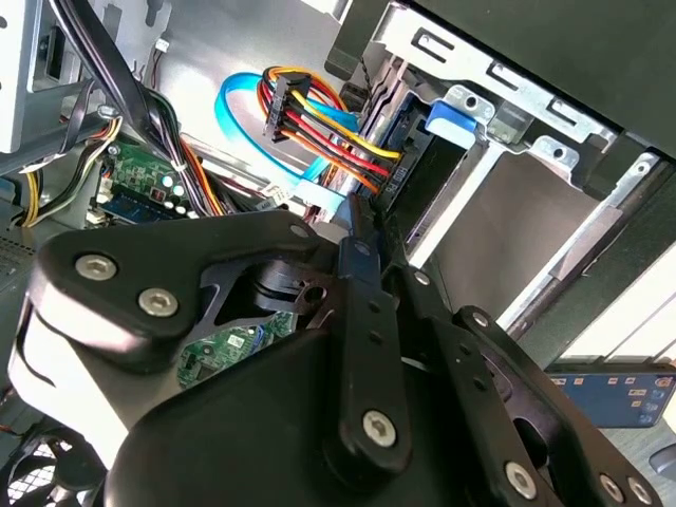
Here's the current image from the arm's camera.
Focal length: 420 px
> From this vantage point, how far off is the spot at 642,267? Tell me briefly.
Depth: 14.4 cm.
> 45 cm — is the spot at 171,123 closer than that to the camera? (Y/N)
Y
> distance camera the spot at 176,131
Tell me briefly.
Approximately 23.7 cm.
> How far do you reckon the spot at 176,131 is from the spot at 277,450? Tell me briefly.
It's about 21.6 cm.
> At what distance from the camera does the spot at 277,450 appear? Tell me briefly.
The depth is 6.2 cm.
